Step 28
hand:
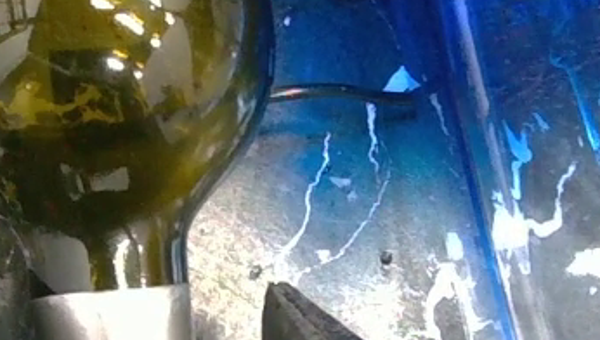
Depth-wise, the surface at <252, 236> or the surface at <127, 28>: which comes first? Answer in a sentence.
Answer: Looking at the surface at <252, 236> and the surface at <127, 28>, the camera sits closer to the surface at <127, 28>.
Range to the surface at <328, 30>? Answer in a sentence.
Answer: As far as I can tell, the surface at <328, 30> is 21.1 cm from the camera.
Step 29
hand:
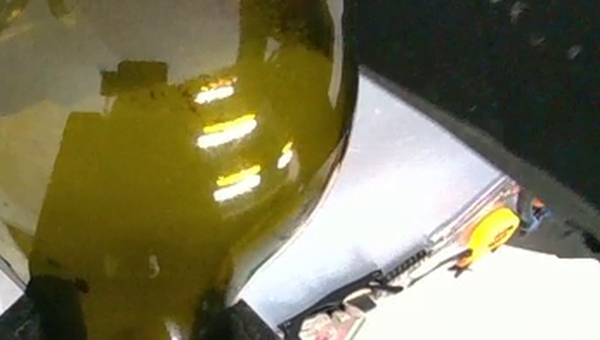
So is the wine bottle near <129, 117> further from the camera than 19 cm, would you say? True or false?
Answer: false
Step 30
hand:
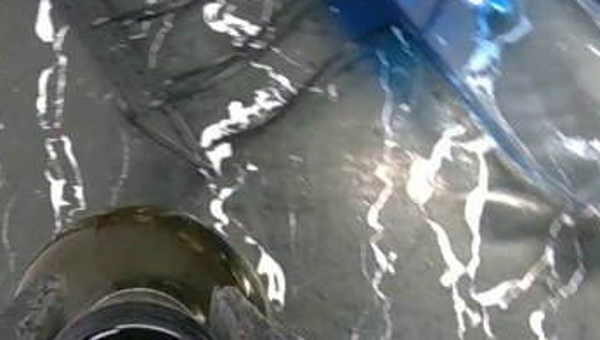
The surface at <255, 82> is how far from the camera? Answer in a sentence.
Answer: Seen from the camera, the surface at <255, 82> lies at a depth of 40.7 cm.
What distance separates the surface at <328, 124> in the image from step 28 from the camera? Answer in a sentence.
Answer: The surface at <328, 124> in the image from step 28 appears at a camera distance of 20.6 cm.
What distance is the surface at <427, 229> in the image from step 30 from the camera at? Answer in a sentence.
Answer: The surface at <427, 229> in the image from step 30 has a depth from the camera of 39.1 cm.
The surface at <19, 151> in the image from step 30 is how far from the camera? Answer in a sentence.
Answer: The surface at <19, 151> in the image from step 30 appears at a camera distance of 40.9 cm.
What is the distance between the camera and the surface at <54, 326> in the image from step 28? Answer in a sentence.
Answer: The surface at <54, 326> in the image from step 28 lies at roughly 12.1 cm from the camera.
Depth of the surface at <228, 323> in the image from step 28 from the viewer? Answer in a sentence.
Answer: The surface at <228, 323> in the image from step 28 is at a depth of 18.7 cm.
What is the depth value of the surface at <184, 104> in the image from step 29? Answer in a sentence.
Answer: The surface at <184, 104> in the image from step 29 lies at roughly 9.5 cm from the camera.
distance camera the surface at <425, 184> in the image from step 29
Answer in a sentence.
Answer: The surface at <425, 184> in the image from step 29 is at a depth of 74.3 cm.
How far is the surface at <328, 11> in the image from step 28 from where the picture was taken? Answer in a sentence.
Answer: The surface at <328, 11> in the image from step 28 lies at roughly 21.3 cm from the camera.
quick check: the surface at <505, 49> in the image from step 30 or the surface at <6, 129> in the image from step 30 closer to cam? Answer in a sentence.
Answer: Of the two, the surface at <505, 49> in the image from step 30 and the surface at <6, 129> in the image from step 30, the one nearest the camera is the surface at <505, 49> in the image from step 30.
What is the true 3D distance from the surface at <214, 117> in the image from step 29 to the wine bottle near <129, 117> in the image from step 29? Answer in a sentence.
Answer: A straight line from the surface at <214, 117> in the image from step 29 to the wine bottle near <129, 117> in the image from step 29 would be 1.1 cm long.
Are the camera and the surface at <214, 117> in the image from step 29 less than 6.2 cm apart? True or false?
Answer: false
